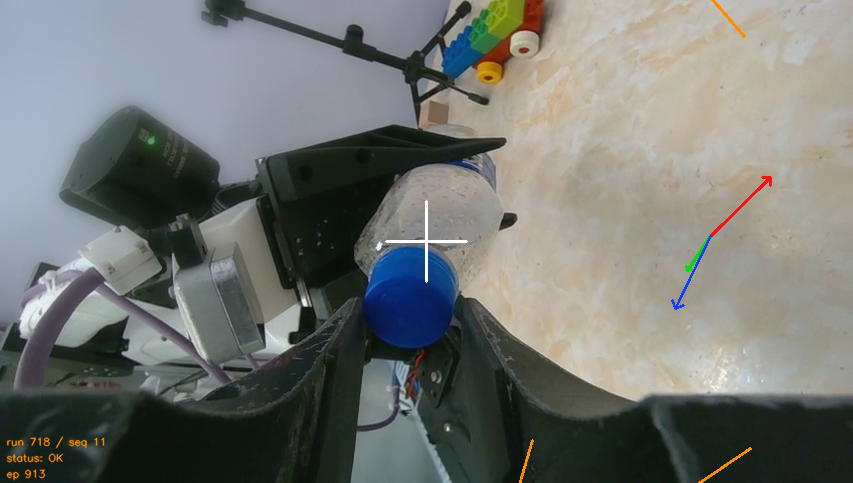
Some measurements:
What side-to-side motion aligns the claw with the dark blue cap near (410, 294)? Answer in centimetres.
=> 0.1 cm left
